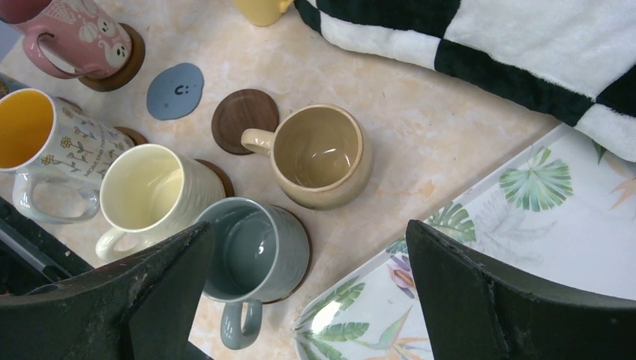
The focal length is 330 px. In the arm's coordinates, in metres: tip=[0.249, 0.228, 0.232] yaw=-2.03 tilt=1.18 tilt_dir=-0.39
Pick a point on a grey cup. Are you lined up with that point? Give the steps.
Grey cup: pixel (259, 260)
Spot straight below the gripper: (346, 261)
Offset right in the picture ≈ -0.096 m
Offset up in the picture ≈ 0.000 m
Picture right, in the arm's axes = (cos(yaw), sin(yaw)) = (cos(-2.03), sin(-2.03)) = (-0.443, -0.896)
Picture up, in the arm's axes = (-sin(yaw), cos(yaw)) = (0.896, -0.443)
Move = offset right × picture right + offset up × picture up = -0.096 × (-0.443, -0.896) + 0.000 × (0.896, -0.443) = (0.043, 0.086) m
New position = tip + move = (0.249, 0.228) + (0.043, 0.086) = (0.292, 0.314) m
Length of the move = √(0.043² + 0.086²) = 0.096 m
Lined up (within 0.02 m)? 0.096 ≥ 0.02, so no
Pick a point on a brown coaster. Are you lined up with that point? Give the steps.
Brown coaster: pixel (246, 112)
Spot straight below the gripper: (346, 261)
Offset right in the picture ≈ -0.122 m
Offset up in the picture ≈ 0.184 m
Picture right, in the arm's axes = (cos(yaw), sin(yaw)) = (cos(-2.03), sin(-2.03)) = (-0.443, -0.896)
Picture up, in the arm's axes = (-sin(yaw), cos(yaw)) = (0.896, -0.443)
Move = offset right × picture right + offset up × picture up = -0.122 × (-0.443, -0.896) + 0.184 × (0.896, -0.443) = (0.219, 0.028) m
New position = tip + move = (0.249, 0.228) + (0.219, 0.028) = (0.468, 0.256) m
Length of the move = √(0.219² + 0.028²) = 0.221 m
Lined up (within 0.02 m)? 0.221 ≥ 0.02, so no
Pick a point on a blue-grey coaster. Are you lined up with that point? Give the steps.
Blue-grey coaster: pixel (175, 90)
Spot straight below the gripper: (346, 261)
Offset right in the picture ≈ -0.229 m
Offset up in the picture ≈ 0.229 m
Picture right, in the arm's axes = (cos(yaw), sin(yaw)) = (cos(-2.03), sin(-2.03)) = (-0.443, -0.896)
Picture up, in the arm's axes = (-sin(yaw), cos(yaw)) = (0.896, -0.443)
Move = offset right × picture right + offset up × picture up = -0.229 × (-0.443, -0.896) + 0.229 × (0.896, -0.443) = (0.307, 0.104) m
New position = tip + move = (0.249, 0.228) + (0.307, 0.104) = (0.556, 0.332) m
Length of the move = √(0.307² + 0.104²) = 0.324 m
Lined up (within 0.02 m)? 0.324 ≥ 0.02, so no
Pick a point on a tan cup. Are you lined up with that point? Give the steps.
Tan cup: pixel (316, 148)
Spot straight below the gripper: (346, 261)
Offset right in the picture ≈ -0.028 m
Offset up in the picture ≈ 0.120 m
Picture right, in the arm's axes = (cos(yaw), sin(yaw)) = (cos(-2.03), sin(-2.03)) = (-0.443, -0.896)
Picture up, in the arm's axes = (-sin(yaw), cos(yaw)) = (0.896, -0.443)
Move = offset right × picture right + offset up × picture up = -0.028 × (-0.443, -0.896) + 0.120 × (0.896, -0.443) = (0.120, -0.028) m
New position = tip + move = (0.249, 0.228) + (0.120, -0.028) = (0.369, 0.200) m
Length of the move = √(0.120² + (-0.028)²) = 0.123 m
Lined up (within 0.02 m)? 0.123 ≥ 0.02, so no
